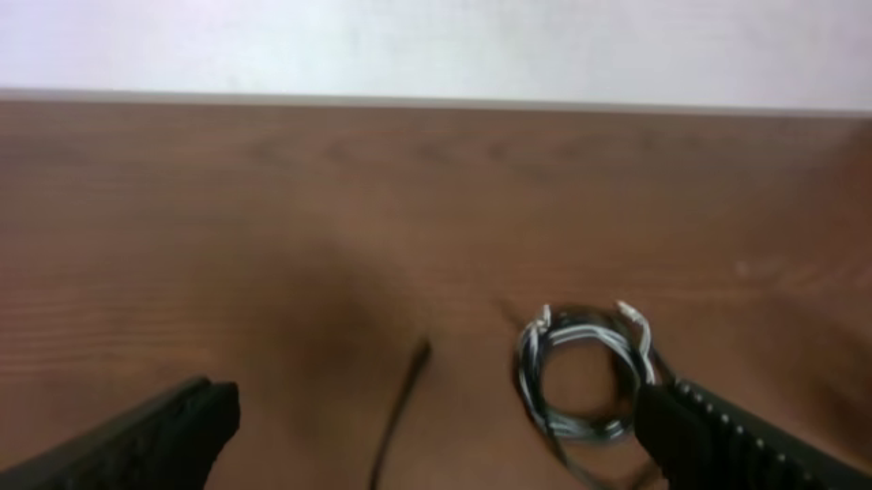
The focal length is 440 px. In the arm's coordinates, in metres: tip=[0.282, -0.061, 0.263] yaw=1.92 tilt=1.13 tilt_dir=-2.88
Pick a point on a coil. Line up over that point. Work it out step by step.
Coil: at (586, 388)
Where the gripper would land: below the picture
Gap right in the picture ≈ 0.185 m
Gap up in the picture ≈ 0.113 m
Picture right, in the arm's axes = (cos(yaw), sin(yaw)) = (cos(1.92), sin(1.92)) = (-0.342, 0.940)
Picture up, in the arm's axes = (-sin(yaw), cos(yaw)) = (-0.940, -0.342)
Move = gap right · picture right + gap up · picture up = 0.185 · (-0.342, 0.940) + 0.113 · (-0.940, -0.342) = (-0.169, 0.135) m
Goal = tip + move = (0.282, -0.061) + (-0.169, 0.135) = (0.113, 0.074) m
Length of the move = √((-0.169)² + 0.135²) = 0.216 m
Lined up before the move (within 0.02 m)? 0.216 ≥ 0.02, so no
